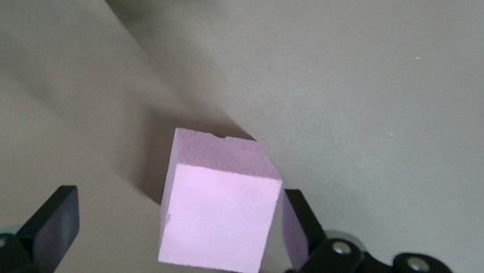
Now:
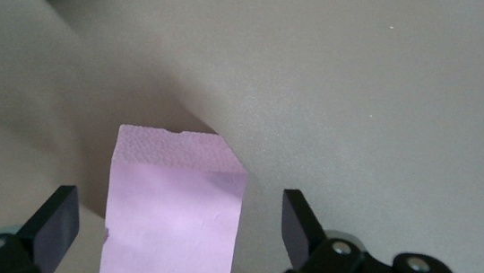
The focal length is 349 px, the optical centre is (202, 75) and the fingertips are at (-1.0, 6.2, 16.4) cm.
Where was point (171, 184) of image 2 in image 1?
[219, 183]
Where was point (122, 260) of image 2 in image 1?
[178, 240]
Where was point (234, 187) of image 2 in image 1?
[270, 189]
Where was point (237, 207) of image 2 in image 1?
[272, 206]
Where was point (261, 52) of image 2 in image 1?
[298, 74]
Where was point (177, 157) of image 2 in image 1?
[225, 162]
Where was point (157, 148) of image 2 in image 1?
[209, 153]
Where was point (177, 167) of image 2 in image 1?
[227, 171]
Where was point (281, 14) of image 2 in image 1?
[319, 42]
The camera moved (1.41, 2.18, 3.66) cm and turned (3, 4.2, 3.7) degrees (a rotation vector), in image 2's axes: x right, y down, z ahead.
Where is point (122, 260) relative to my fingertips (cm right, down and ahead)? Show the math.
In image 1: (178, 240)
Lens distortion: small
Corrected for the turn = (178, 240) rotated by (-3, -4.2, -3.7) degrees = (163, 266)
Disparity in x = 163 - 122 = 41 px
Pixels from centre = 163 - 202 = -39 px
Depth = (focal length * move right - pixels from centre * move ahead) / disparity = (349 * 1.41 - (-39) * 3.66) / 41 = (492.09 - (-142.74)) / 41 = 634.83 / 41 = 15.5 cm
Right of the camera = (x - centre x) * depth / focal length = (122 - 202) * 15.5 / 349 = -3.6 cm
Down from the camera = (y - centre y) * depth / focal length = (260 - 75) * 15.5 / 349 = 8.2 cm
From the fingertips = (right, down, depth) - fingertips = (-3.6, 8.2, 15.5) - (-1.0, 6.2, 16.4) = (-2.6, 2.0, -0.9) cm
Would closing now pinch that exact spot? no
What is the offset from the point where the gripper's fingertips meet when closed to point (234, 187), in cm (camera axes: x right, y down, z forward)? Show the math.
In image 1: (270, 189)
Lens distortion: small
Corrected for the turn = (270, 189) rotated by (-3, -4.2, -3.7) degrees = (253, 204)
Disparity in x = 253 - 234 = 19 px
Pixels from centre = 253 - 202 = 51 px
Depth = (focal length * move right - pixels from centre * move ahead) / disparity = (349 * 1.41 - 51 * 3.66) / 19 = (492.09 - 186.66) / 19 = 305.43 / 19 = 16.1 cm
Right of the camera = (x - centre x) * depth / focal length = (234 - 202) * 16.1 / 349 = 1.5 cm
Down from the camera = (y - centre y) * depth / focal length = (187 - 75) * 16.1 / 349 = 5.2 cm
From the fingertips = (right, down, depth) - fingertips = (1.5, 5.2, 16.1) - (-1.0, 6.2, 16.4) = (2.5, -1.0, -0.3) cm
Would closing now pinch that exact spot? maybe
